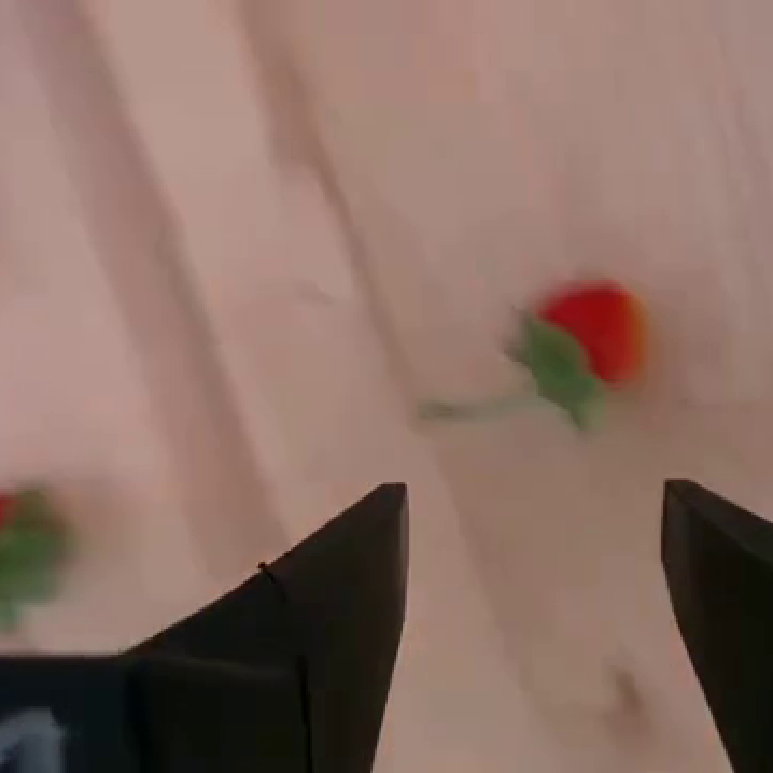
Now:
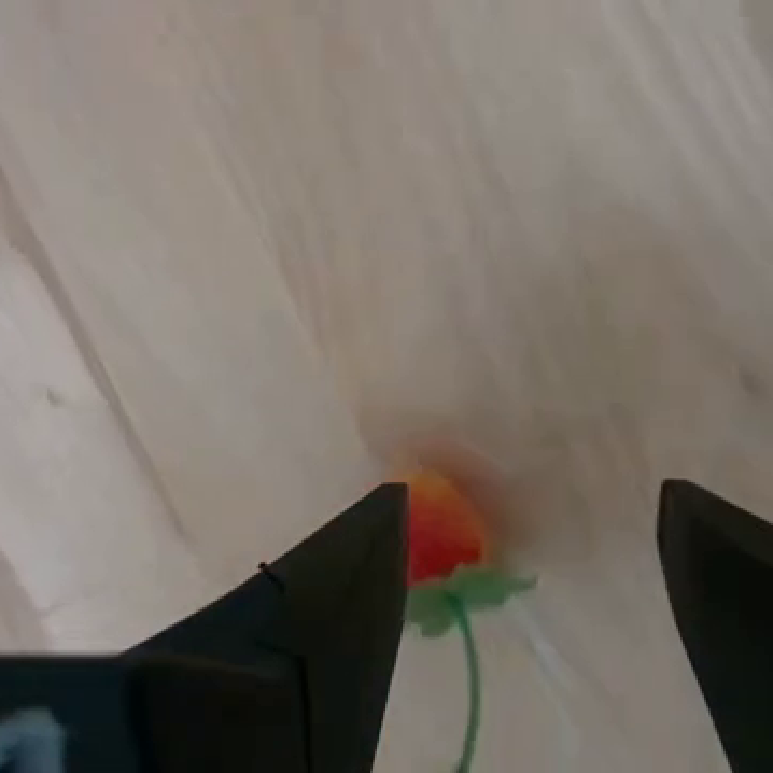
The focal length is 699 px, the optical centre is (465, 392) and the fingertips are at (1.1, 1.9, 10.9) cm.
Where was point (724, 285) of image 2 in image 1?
out of view
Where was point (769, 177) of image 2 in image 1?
out of view
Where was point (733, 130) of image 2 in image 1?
out of view
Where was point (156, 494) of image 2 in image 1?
[400, 384]
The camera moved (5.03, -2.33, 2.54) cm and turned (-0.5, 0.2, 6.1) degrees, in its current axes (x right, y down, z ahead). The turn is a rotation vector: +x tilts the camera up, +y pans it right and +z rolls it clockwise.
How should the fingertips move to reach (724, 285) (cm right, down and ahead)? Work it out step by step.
Same point in image 1: out of view, so can't triangulate
Depth by eye: about 12.1 cm
Right of the camera = (x - centre x) * depth / focal length = (724 - 465) * 12.1 / 699 = 4.5 cm
Down from the camera = (y - centre y) * depth / focal length = (285 - 392) * 12.1 / 699 = -1.9 cm
Offset = (right, down, depth) - fingertips = (4.5, -1.9, 12.1) - (1.1, 1.9, 10.9) = (3.4, -3.8, 1.2) cm
Between the fingers? no
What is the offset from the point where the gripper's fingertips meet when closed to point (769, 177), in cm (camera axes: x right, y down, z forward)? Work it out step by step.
Same point in image 1: out of view, so can't triangulate
Depth by eye: about 11.7 cm
Right of the camera = (x - centre x) * depth / focal length = (769 - 465) * 11.7 / 699 = 5.1 cm
Down from the camera = (y - centre y) * depth / focal length = (177 - 392) * 11.7 / 699 = -3.6 cm
Offset = (right, down, depth) - fingertips = (5.1, -3.6, 11.7) - (1.1, 1.9, 10.9) = (4.0, -5.5, 0.8) cm
Between the fingers? no
